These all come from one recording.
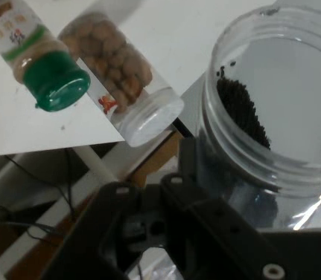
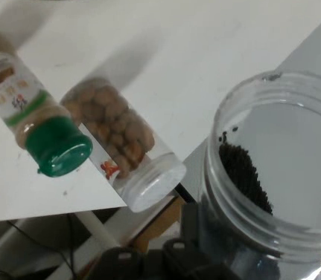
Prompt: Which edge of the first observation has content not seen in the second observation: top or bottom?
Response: Bottom

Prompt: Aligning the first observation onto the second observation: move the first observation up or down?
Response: Down

